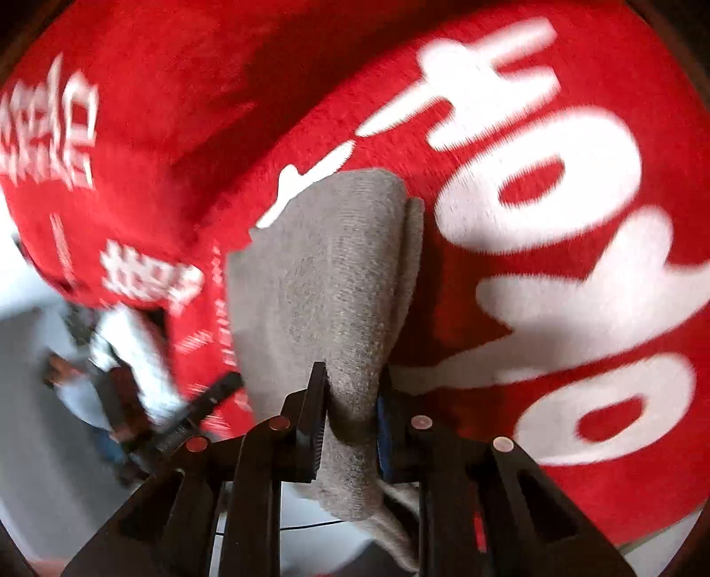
Q: Point to the red blanket, then give the depth in mm.
A: (510,111), 119 mm
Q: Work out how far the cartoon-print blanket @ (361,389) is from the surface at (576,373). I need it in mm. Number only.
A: no cartoon-print blanket in this image
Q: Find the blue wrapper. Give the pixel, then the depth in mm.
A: not in view
